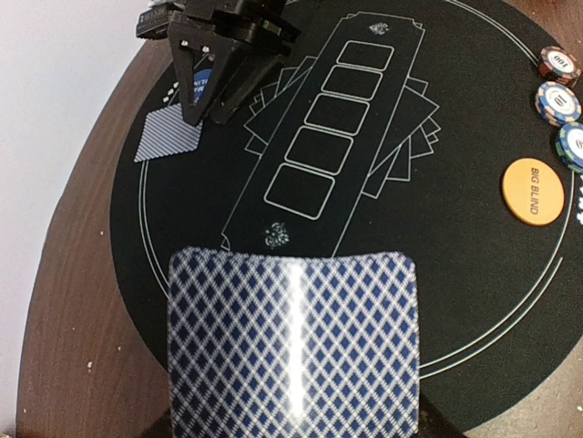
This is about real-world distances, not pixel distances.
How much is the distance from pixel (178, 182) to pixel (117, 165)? 10.7 cm
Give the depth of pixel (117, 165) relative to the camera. 29.8 cm
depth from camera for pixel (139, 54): 37.7 cm
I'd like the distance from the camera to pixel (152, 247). 24.7 cm
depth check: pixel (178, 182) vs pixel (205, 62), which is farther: pixel (205, 62)
